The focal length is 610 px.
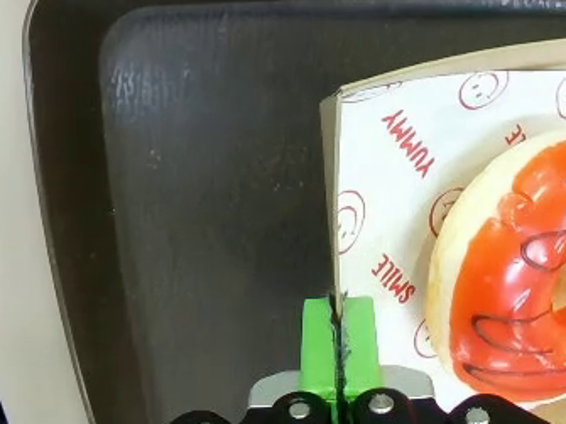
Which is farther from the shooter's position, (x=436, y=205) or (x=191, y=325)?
(x=191, y=325)

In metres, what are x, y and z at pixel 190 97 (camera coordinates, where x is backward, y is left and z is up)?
(-0.223, 0.035, 0.042)

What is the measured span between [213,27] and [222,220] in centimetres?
7.4

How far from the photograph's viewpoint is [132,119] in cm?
22.8

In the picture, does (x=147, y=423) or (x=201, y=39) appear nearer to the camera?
(x=201, y=39)

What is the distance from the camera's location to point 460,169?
15.9 cm

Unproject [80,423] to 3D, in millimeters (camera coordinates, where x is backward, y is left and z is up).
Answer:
(-283, 102, -106)

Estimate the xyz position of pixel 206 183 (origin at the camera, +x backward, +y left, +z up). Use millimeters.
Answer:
(-234, 29, 11)

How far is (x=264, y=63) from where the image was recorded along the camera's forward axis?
216 mm

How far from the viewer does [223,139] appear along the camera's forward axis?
22.8cm

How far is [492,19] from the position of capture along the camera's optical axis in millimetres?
203

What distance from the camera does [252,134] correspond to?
0.23 meters

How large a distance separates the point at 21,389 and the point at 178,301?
106 mm

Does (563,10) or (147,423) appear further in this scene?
(147,423)

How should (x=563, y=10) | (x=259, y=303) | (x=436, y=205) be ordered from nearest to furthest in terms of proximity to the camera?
(x=436, y=205) < (x=563, y=10) < (x=259, y=303)

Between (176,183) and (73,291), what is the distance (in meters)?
0.06

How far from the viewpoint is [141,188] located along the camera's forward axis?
237mm

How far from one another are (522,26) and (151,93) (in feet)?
0.46

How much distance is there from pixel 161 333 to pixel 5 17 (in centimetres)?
14.6

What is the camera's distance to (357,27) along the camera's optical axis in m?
0.21

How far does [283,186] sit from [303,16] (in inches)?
2.52

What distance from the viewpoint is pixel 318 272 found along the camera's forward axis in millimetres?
242

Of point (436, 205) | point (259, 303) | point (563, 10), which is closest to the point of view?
point (436, 205)
